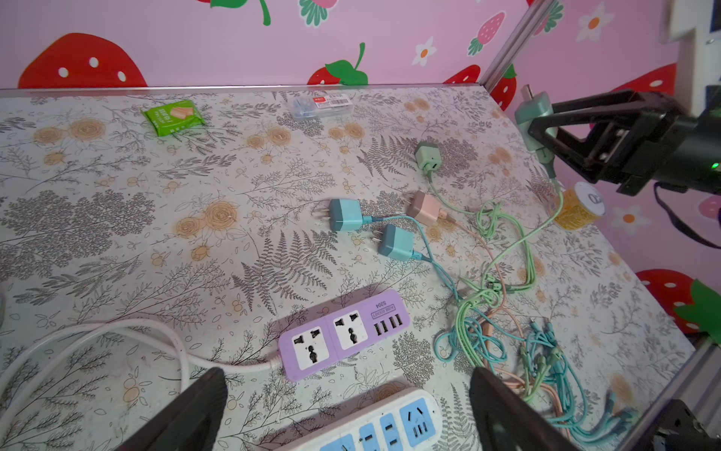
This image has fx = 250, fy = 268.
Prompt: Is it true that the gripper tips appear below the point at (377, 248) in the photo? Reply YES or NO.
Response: YES.

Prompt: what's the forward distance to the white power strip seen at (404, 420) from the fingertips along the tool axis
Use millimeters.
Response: About 99 millimeters.

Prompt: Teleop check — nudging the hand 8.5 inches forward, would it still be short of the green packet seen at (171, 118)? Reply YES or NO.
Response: YES.

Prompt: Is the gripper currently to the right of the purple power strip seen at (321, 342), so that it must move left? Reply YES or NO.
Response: YES.

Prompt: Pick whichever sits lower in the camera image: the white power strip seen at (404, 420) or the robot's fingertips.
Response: The white power strip seen at (404, 420) is lower in the camera image.

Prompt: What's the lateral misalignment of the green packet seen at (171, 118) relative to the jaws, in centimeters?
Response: For the green packet seen at (171, 118): 26.4 centimeters to the left.

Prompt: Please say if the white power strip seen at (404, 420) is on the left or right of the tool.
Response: Right, that's it.

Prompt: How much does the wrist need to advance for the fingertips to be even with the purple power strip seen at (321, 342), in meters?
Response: Looks like 0.143 meters.

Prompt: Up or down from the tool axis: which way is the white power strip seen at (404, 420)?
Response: In the gripper's frame, the vertical direction toward the white power strip seen at (404, 420) is down.

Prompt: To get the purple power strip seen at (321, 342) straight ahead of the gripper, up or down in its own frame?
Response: In the end effector's frame, the vertical direction toward the purple power strip seen at (321, 342) is down.

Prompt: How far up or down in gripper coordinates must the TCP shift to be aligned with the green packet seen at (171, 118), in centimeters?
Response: The up/down offset of the green packet seen at (171, 118) from the tool axis, in the end effector's frame, is 6.7 centimeters up.

